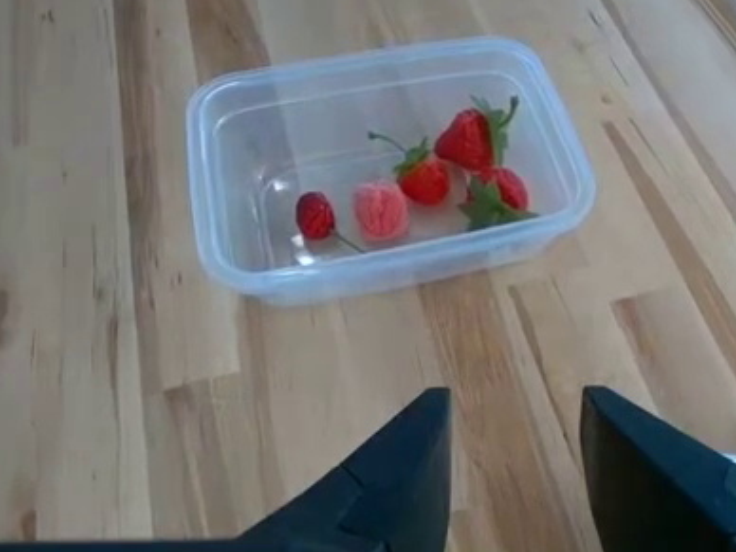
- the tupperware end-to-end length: 0.180 m.
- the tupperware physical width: 0.119 m.
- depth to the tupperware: 0.313 m.
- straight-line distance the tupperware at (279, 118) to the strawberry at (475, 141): 0.102 m.
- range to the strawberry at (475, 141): 0.332 m.
